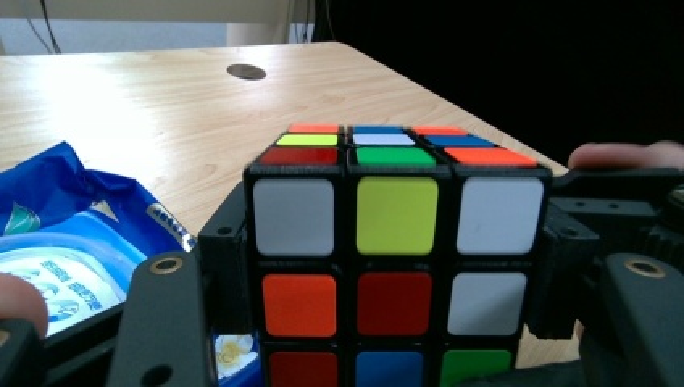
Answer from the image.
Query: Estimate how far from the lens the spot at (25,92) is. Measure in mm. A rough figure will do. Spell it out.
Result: Three hundred eight millimetres.
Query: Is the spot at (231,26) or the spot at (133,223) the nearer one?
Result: The spot at (133,223).
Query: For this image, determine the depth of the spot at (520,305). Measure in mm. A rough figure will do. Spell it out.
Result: Seventy-four millimetres.
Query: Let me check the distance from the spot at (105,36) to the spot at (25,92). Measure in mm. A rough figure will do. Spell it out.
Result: One thousand three hundred nineteen millimetres.
